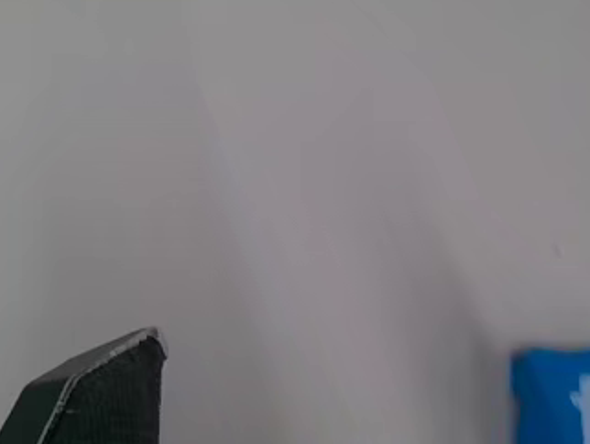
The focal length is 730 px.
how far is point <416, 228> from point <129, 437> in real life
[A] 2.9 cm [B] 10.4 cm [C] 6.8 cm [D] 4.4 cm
B

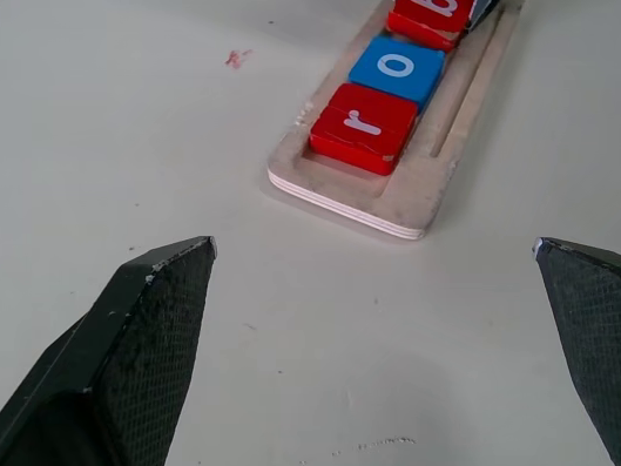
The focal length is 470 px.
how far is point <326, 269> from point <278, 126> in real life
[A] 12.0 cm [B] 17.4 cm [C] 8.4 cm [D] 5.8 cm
D

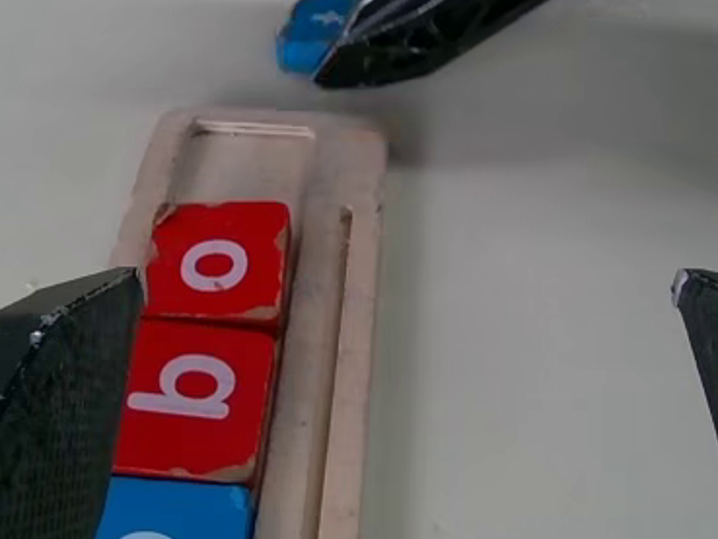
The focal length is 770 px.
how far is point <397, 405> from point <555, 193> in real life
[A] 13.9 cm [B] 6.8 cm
B

